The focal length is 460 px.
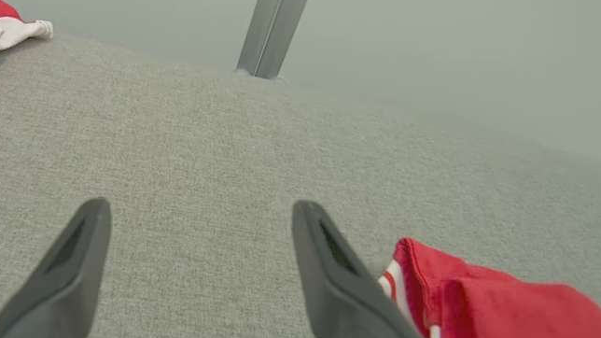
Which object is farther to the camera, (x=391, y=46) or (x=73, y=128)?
(x=391, y=46)

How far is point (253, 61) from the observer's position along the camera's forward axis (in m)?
0.762

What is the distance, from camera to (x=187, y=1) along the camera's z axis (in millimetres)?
685

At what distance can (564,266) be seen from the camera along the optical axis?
35.9 centimetres

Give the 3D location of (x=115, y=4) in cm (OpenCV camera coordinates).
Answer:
(-27.8, -25.4, 66.1)

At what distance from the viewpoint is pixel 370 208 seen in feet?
1.073

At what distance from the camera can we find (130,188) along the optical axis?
25.3cm

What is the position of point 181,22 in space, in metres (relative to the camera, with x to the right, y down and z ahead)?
(-0.184, -0.230, 0.701)

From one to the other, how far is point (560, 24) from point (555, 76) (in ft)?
0.306

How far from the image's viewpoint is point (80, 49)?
1.255 ft

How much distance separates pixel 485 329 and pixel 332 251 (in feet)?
0.516

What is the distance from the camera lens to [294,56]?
774 mm

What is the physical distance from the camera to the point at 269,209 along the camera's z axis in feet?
0.936

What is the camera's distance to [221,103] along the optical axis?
0.376 metres

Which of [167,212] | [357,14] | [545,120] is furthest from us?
[545,120]

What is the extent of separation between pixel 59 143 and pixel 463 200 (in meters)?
0.297

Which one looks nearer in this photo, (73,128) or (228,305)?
(228,305)

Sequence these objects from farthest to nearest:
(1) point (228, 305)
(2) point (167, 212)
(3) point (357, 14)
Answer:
(3) point (357, 14)
(2) point (167, 212)
(1) point (228, 305)

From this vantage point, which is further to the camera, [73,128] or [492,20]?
[492,20]

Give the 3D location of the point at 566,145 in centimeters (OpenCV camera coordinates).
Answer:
(48.0, -4.2, 98.1)

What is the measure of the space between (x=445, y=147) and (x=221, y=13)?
415mm

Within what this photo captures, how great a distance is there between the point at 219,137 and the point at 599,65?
0.795m
